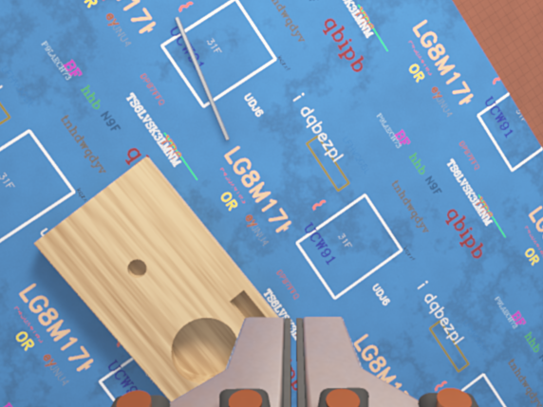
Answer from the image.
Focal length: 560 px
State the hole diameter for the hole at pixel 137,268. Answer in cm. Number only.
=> 1.1
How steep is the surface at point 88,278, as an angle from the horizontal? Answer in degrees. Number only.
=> 0
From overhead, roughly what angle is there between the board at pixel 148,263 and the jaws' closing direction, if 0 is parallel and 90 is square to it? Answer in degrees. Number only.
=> 52
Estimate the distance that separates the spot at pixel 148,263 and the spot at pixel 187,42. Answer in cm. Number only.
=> 13.8
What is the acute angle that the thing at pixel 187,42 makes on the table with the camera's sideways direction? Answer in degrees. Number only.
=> 67
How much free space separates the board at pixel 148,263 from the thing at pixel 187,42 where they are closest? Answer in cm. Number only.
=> 4.4
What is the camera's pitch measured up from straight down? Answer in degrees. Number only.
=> 7
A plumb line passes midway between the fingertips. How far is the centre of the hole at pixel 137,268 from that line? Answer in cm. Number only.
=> 6.2
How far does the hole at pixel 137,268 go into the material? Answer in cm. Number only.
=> 0.8
